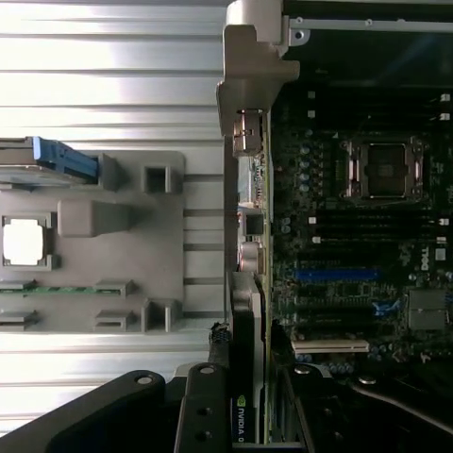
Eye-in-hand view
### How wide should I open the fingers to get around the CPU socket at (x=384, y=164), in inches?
Roughly 3 inches.

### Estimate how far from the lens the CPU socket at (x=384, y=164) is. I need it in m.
Roughly 0.41 meters.

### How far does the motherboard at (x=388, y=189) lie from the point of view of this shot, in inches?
Roughly 16 inches.

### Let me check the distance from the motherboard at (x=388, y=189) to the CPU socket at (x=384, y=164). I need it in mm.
Roughly 28 millimeters.

